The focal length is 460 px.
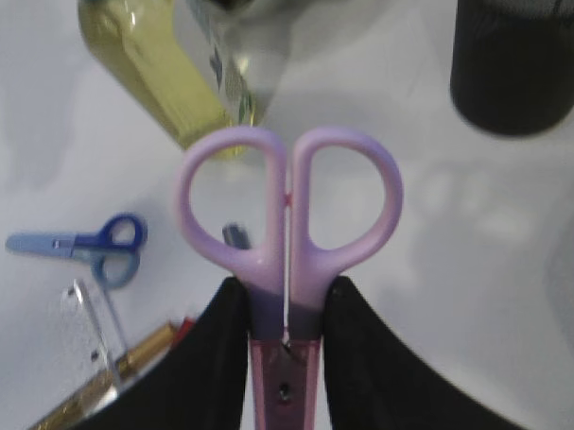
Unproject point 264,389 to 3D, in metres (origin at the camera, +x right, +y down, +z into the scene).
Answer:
(-0.006, 0.047, 0.127)

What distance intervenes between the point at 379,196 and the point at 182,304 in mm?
154

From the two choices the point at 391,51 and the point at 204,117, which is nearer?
the point at 204,117

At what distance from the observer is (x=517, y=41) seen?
8.93 inches

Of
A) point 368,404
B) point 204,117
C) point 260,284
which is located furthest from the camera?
point 204,117

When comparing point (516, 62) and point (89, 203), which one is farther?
point (89, 203)

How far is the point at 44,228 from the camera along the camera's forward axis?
384 mm

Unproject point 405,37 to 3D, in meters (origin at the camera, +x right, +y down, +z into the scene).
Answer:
(0.090, -0.136, 0.349)

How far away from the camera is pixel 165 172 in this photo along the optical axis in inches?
14.59

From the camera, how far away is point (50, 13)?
0.487 meters

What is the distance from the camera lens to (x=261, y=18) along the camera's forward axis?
1.294 feet

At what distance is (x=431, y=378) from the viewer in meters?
0.076

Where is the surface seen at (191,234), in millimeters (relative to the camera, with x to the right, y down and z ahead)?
(-23, 5, 112)

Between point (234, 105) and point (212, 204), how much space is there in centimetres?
7.6

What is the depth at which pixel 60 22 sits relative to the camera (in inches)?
18.77

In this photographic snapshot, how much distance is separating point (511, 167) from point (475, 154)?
0.023m

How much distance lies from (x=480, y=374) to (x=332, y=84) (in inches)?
8.74

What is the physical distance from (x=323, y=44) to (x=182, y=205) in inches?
11.70

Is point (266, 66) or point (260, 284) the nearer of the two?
point (260, 284)

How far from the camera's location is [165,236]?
0.350 metres

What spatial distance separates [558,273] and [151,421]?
26.7cm

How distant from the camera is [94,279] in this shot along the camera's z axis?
35.2cm

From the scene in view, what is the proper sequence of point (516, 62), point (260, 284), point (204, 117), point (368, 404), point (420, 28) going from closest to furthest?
1. point (368, 404)
2. point (260, 284)
3. point (516, 62)
4. point (204, 117)
5. point (420, 28)
